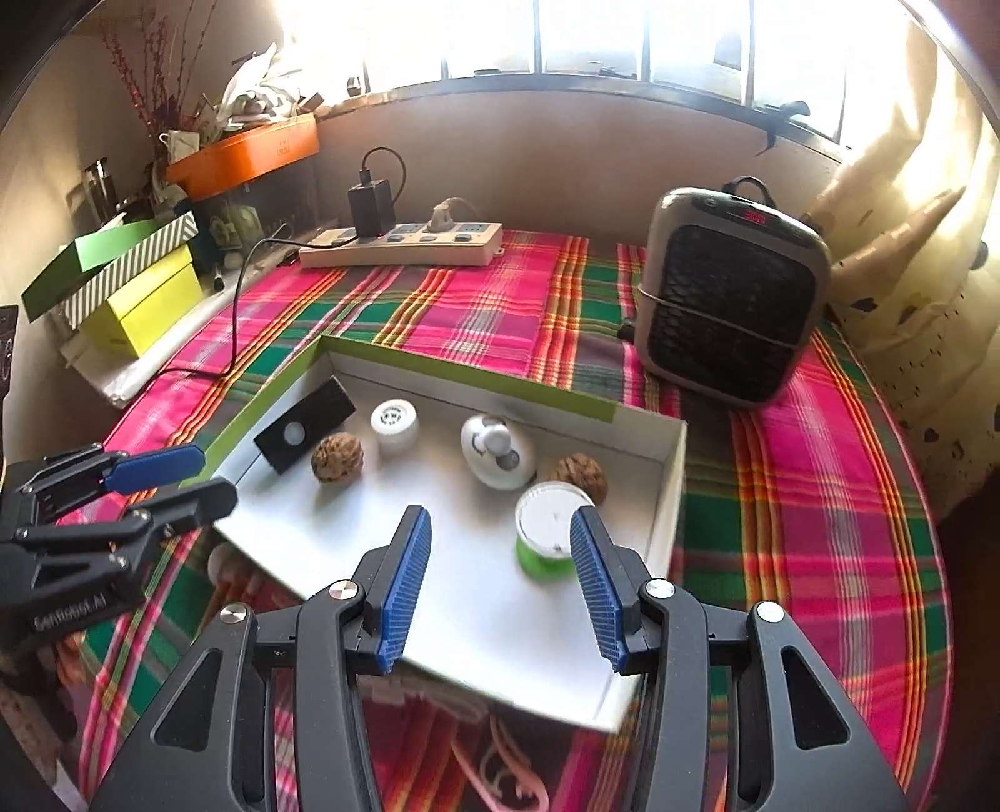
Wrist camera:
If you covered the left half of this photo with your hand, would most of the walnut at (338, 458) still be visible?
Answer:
no
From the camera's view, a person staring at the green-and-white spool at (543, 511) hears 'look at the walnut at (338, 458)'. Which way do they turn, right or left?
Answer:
left
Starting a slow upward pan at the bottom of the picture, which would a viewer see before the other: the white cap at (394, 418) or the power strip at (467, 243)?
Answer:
the white cap
